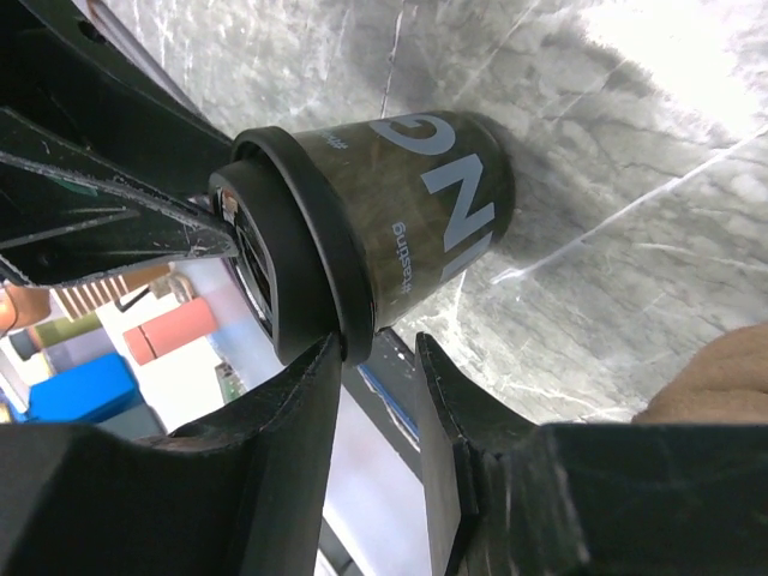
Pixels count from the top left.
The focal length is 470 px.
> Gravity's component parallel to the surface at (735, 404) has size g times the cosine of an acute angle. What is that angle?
2 degrees
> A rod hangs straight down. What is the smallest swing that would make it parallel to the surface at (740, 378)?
44 degrees
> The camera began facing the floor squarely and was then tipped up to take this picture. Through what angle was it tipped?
60 degrees
